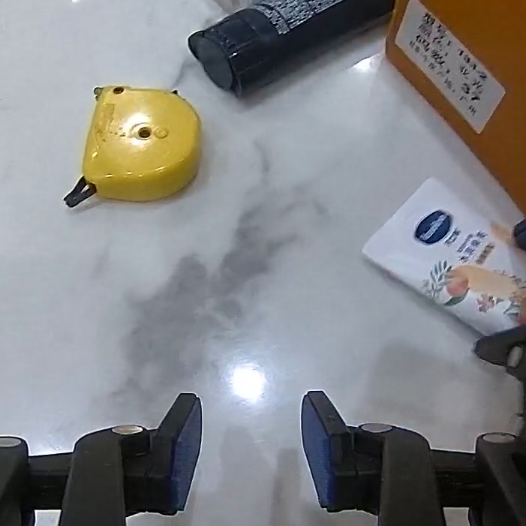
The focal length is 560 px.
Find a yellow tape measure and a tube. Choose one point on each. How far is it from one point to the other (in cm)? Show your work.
Yellow tape measure: at (140, 144), depth ≈ 23.3 cm
Tube: at (463, 260), depth ≈ 22.4 cm
Gap across the image ≈ 14.5 cm
Depth gap = 23.3 − 22.4 = 0.9 cm
Straight-line distance = √(gap across the image² + depth gap²) = √(14.5² + 0.9²) = 14.5 cm
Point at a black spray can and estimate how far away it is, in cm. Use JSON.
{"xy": [298, 24], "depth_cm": 25.7}
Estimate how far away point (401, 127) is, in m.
0.271
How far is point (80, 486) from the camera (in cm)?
8.1
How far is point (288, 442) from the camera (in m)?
0.205
